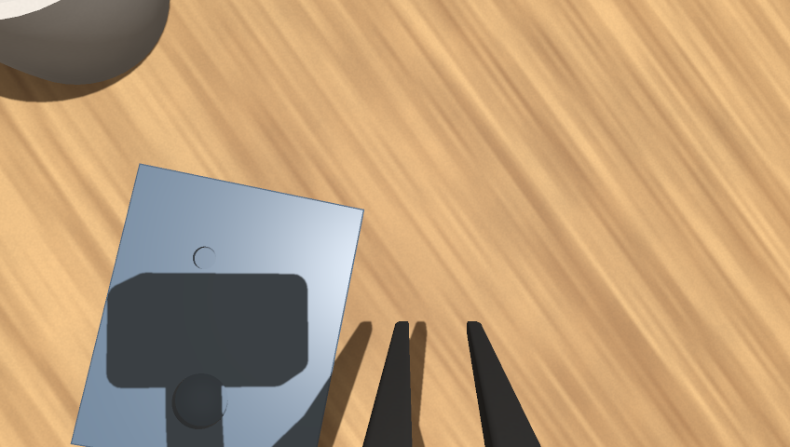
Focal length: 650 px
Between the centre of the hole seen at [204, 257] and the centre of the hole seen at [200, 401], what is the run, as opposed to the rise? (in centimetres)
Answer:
4.4 cm.
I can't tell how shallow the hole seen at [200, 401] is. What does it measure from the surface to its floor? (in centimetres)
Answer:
0.5 cm.
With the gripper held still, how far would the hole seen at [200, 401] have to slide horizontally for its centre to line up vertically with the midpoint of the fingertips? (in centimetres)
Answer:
7.0 cm.
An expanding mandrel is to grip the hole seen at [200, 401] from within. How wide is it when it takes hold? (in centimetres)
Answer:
1.7 cm.
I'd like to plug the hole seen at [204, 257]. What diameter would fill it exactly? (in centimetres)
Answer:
0.7 cm.
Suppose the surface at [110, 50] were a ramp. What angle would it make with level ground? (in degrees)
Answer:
83 deg.
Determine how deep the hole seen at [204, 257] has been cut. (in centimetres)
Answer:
0.3 cm.
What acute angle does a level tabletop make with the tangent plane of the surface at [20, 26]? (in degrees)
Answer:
89 deg.
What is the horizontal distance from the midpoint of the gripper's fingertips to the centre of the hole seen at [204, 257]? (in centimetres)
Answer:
6.9 cm.
